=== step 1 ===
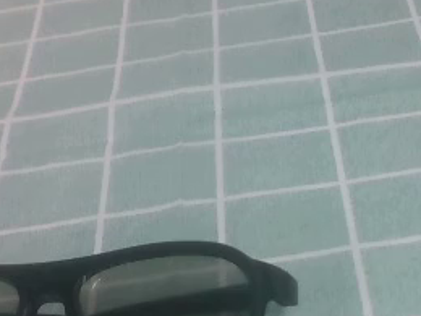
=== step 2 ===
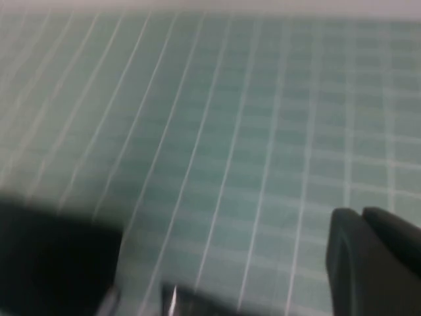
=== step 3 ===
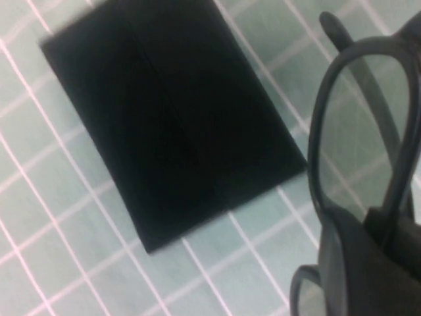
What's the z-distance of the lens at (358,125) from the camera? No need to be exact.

296 millimetres

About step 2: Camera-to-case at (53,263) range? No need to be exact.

425 millimetres

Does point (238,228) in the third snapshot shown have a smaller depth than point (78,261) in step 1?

Yes

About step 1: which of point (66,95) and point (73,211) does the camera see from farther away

Point (66,95)

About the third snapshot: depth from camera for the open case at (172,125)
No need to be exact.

281 millimetres

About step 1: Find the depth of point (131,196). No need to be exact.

418 millimetres

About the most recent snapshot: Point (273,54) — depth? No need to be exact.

314 millimetres

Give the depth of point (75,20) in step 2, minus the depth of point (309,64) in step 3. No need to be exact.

435 millimetres

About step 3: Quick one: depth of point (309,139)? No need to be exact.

301 millimetres

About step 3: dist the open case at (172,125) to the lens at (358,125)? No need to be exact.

137 millimetres

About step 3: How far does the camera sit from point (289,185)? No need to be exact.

305 millimetres

